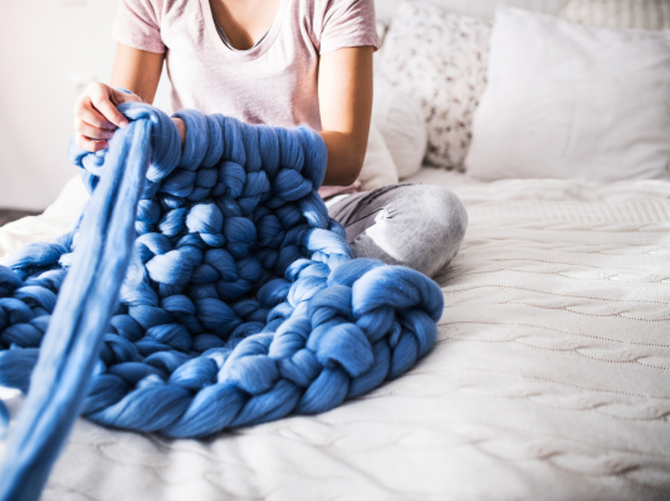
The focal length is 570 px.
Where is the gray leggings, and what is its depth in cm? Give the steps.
Pixel: (404, 225)
Endpoints: (329, 215), (464, 232)
Apparent size = sqrt((464 - 329)**2 + (232 - 215)**2) = 136 px
Real size ~ 26.0 cm
Distance from the camera = focal length * real size / apparent size = 570 * 26.0 / 136 = 109.0 cm
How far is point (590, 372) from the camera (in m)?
0.805
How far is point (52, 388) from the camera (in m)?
0.610
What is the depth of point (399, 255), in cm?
104.8
